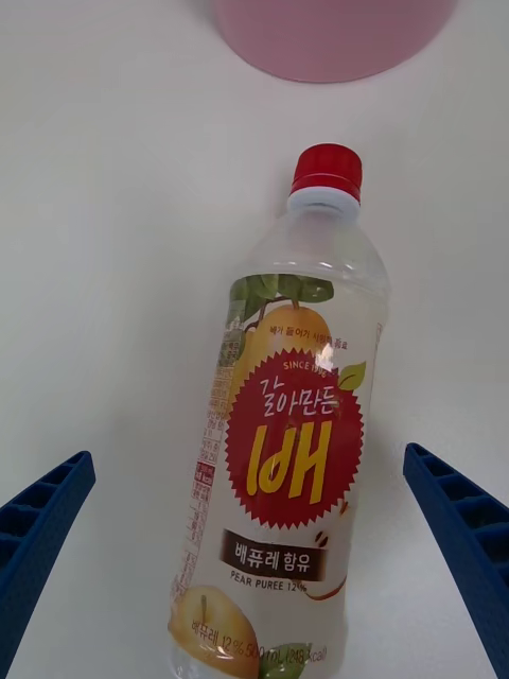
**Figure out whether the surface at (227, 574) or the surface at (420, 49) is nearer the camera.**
the surface at (227, 574)

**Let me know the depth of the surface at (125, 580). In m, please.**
around 0.192 m

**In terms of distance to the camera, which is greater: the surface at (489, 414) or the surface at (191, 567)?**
the surface at (489, 414)

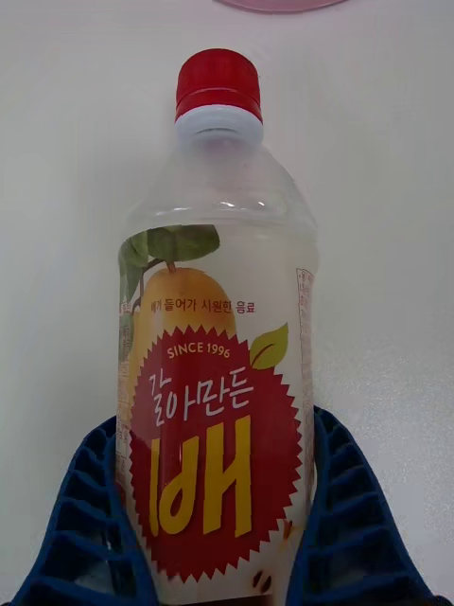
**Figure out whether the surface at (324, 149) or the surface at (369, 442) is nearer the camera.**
the surface at (369, 442)

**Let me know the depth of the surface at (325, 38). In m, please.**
around 0.183 m

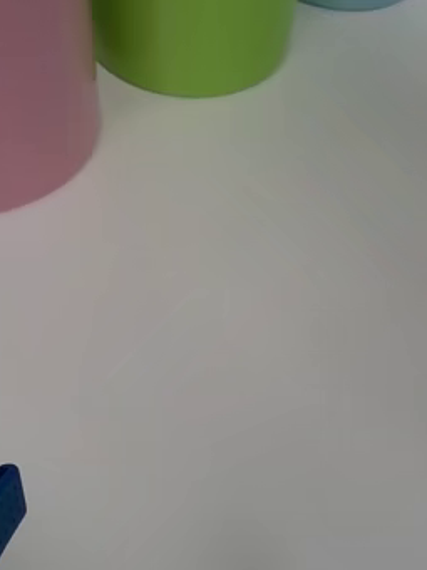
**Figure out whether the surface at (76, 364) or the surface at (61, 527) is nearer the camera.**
the surface at (61, 527)

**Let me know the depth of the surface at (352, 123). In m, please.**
around 0.448 m

